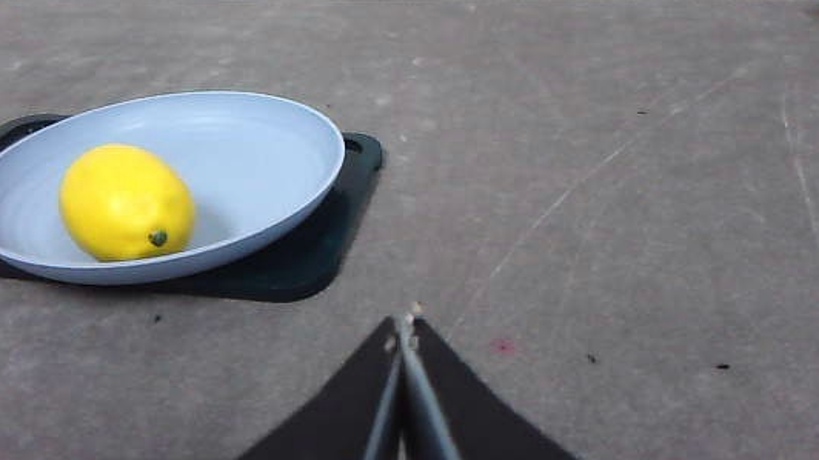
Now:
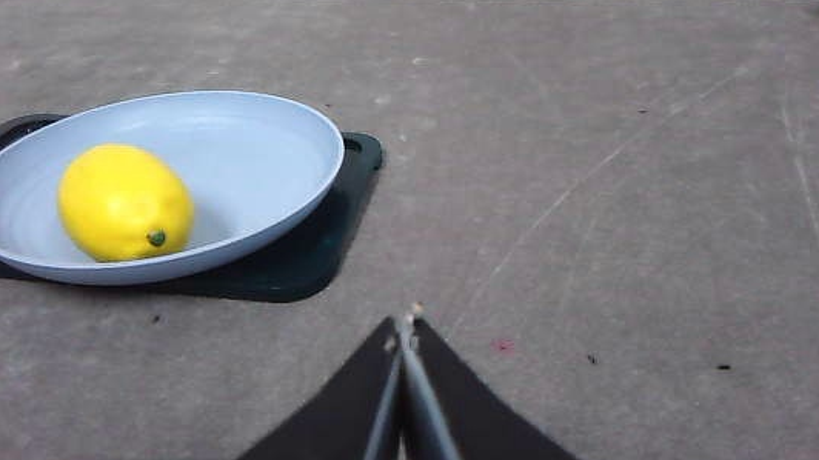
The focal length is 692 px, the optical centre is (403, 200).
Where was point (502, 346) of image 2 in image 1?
[502, 346]
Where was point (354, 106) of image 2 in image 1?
[355, 107]
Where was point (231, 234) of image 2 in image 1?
[232, 234]
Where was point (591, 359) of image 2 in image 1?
[591, 358]
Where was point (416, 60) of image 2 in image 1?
[416, 61]
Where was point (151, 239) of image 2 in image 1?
[153, 239]
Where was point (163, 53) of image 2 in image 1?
[164, 53]
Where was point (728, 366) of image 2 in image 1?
[728, 366]
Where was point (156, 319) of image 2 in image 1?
[157, 318]
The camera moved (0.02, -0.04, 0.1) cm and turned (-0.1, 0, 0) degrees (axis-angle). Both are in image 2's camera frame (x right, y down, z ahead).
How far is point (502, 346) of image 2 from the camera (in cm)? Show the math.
Same point in image 1: (502, 346)
Lens distortion: small
Corrected for the turn = (502, 346) rotated by (0.1, 0, 0) degrees = (502, 345)
Shift in y = 345 - 346 = -1 px, too small to triangulate
Depth by eye ~ 30.2 cm
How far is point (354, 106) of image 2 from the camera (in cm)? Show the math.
Same point in image 1: (355, 107)
Lens distortion: small
Corrected for the turn = (355, 107) rotated by (0.1, 0, 0) degrees = (355, 106)
Shift in x = 355 - 354 = 1 px, too small to triangulate
Depth by eye ~ 51.8 cm
